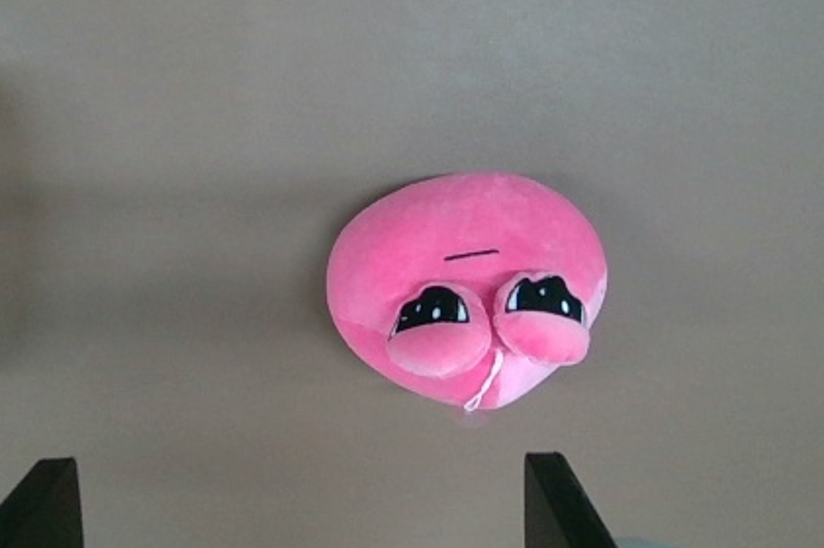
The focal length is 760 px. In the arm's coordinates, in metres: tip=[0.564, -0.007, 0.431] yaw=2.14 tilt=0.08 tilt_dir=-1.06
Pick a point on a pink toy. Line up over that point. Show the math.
Pink toy: at (468, 278)
Where the gripper would land: (371, 225)
Gap right in the picture: about 0.060 m
Gap up in the picture: about -0.024 m
Picture right, in the arm's axes = (cos(yaw), sin(yaw)) = (cos(2.14), sin(2.14)) = (-0.539, 0.842)
Picture up, in the arm's axes = (-sin(yaw), cos(yaw)) = (-0.842, -0.539)
Move = gap right * picture right + gap up * picture up = 0.060 * (-0.539, 0.842) + (-0.024) * (-0.842, -0.539) = (-0.012, 0.063) m
Goal = tip + move = (0.564, -0.007) + (-0.012, 0.063) = (0.552, 0.056) m
Length of the move = sqrt((-0.012)^2 + 0.063^2) = 0.064 m
Lined up to begin with (within 0.02 m)? 0.064 >= 0.02, so no
